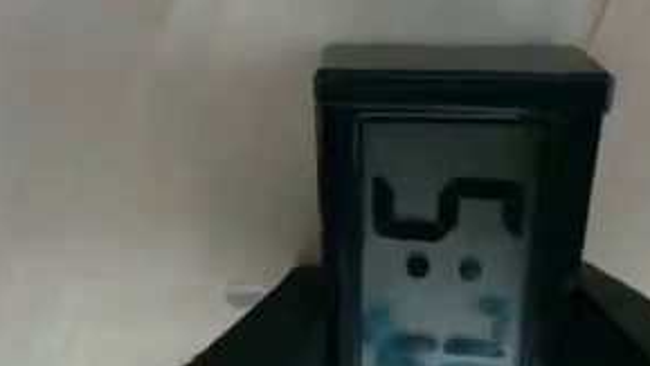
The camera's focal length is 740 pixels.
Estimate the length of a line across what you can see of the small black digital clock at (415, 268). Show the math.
Physical span ≈ 3.2 cm
Edge pixels: (327, 268), (576, 268)
Span in the image = 576 − 327 = 249 px
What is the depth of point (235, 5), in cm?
9.0
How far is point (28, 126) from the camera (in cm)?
9.4
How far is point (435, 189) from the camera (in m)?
0.089
